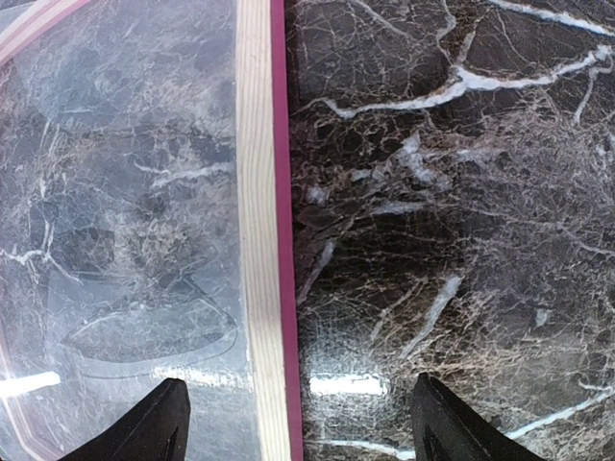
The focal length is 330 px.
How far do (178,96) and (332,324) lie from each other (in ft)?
0.43

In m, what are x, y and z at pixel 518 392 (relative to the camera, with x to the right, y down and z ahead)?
(0.100, 0.073, 0.115)

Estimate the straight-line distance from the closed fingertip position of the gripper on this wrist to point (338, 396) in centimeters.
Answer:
5.4

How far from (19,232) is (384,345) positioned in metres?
0.28

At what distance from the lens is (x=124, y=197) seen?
0.531 feet

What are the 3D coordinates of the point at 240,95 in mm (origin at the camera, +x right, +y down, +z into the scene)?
(-25, -60, 135)

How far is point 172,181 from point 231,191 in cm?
3.3

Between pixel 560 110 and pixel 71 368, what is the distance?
0.34 meters

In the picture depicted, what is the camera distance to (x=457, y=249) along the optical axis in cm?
12.0

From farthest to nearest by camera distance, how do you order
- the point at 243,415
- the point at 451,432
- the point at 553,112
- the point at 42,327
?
the point at 42,327 > the point at 243,415 > the point at 553,112 > the point at 451,432

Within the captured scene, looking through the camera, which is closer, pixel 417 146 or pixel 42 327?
pixel 417 146

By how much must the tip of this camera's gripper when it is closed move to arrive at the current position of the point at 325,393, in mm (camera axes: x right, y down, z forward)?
(12, 23, 46)

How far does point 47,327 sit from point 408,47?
0.30m

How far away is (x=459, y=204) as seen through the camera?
0.387 feet

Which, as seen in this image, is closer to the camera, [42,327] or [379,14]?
[379,14]

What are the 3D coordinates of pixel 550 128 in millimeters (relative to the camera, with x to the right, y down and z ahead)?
(104, -42, 104)

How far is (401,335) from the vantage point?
0.13 meters

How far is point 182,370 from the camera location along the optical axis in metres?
0.16

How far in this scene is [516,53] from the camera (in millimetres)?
104

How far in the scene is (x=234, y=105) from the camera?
0.459ft

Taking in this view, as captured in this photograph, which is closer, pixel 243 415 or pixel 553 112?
pixel 553 112

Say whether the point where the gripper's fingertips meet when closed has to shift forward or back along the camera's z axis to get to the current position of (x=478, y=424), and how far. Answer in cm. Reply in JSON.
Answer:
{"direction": "back", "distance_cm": 3.2}

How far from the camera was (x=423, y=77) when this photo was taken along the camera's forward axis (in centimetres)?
11.7

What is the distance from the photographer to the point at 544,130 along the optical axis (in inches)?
4.13

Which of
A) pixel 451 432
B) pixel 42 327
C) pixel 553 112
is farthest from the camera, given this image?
pixel 42 327

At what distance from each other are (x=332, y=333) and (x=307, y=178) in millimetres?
67

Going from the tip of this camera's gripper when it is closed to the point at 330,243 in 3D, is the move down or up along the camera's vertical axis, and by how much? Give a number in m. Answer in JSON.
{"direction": "up", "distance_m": 0.047}
